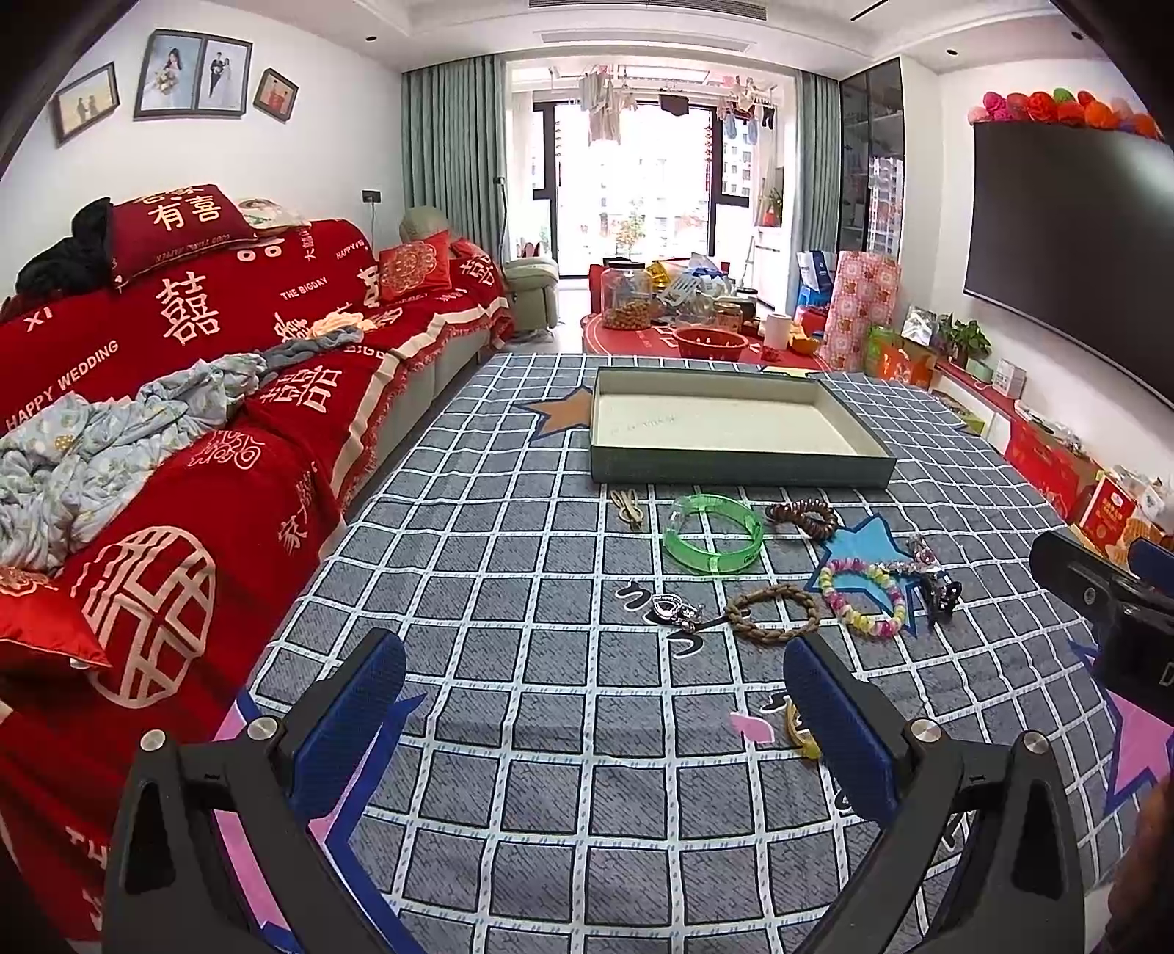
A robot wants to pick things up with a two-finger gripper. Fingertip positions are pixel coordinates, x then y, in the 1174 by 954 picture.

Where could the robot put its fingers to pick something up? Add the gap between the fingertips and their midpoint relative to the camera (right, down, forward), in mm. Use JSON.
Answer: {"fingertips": [[794, 495], [816, 554]], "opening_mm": 77, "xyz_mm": [166, 15, 328]}

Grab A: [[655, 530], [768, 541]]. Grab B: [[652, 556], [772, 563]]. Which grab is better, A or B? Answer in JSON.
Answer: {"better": "A", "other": "slips"}

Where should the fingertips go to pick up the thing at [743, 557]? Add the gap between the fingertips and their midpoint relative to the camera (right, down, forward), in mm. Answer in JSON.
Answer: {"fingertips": [[663, 519], [768, 543]], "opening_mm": 81, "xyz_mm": [90, 21, 324]}

